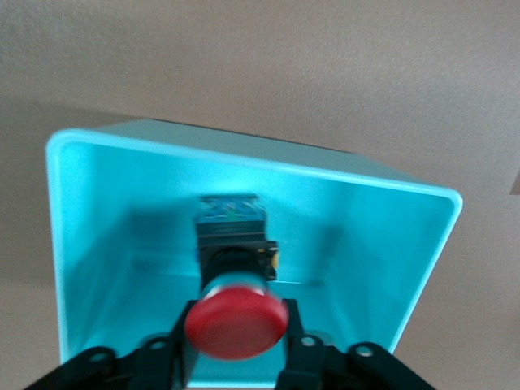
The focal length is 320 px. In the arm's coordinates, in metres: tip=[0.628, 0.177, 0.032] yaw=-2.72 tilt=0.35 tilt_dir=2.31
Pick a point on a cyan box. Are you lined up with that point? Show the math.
Cyan box: at (97, 236)
Where the gripper would land: (238, 269)
Error right in the picture ≈ -0.061 m
Error up in the picture ≈ 0.056 m
Picture right, in the arm's axes = (cos(yaw), sin(yaw)) = (cos(-2.72), sin(-2.72)) = (-0.912, -0.409)
Picture up, in the arm's axes = (-sin(yaw), cos(yaw)) = (0.409, -0.912)
Move = error right × picture right + error up × picture up = -0.061 × (-0.912, -0.409) + 0.056 × (0.409, -0.912) = (0.079, -0.026) m
Goal = tip + move = (0.628, 0.177) + (0.079, -0.026) = (0.707, 0.151) m
Distance to move = √(0.079² + (-0.026)²) = 0.083 m
Lined up (within 0.02 m)? 0.083 ≥ 0.02, so no
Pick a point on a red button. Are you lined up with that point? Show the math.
Red button: at (236, 319)
Where the gripper would land: (238, 269)
Error right in the picture ≈ -0.003 m
Error up in the picture ≈ 0.037 m (as if seen from straight overhead; perspective puts the point's pixel below the landing spot)
Picture right, in the arm's axes = (cos(yaw), sin(yaw)) = (cos(-2.72), sin(-2.72)) = (-0.912, -0.409)
Picture up, in the arm's axes = (-sin(yaw), cos(yaw)) = (0.409, -0.912)
Move = error right × picture right + error up × picture up = -0.003 × (-0.912, -0.409) + 0.037 × (0.409, -0.912) = (0.018, -0.033) m
Goal = tip + move = (0.628, 0.177) + (0.018, -0.033) = (0.646, 0.144) m
Distance to move = √(0.018² + (-0.033)²) = 0.038 m
Lined up (within 0.02 m)? 0.038 ≥ 0.02, so no
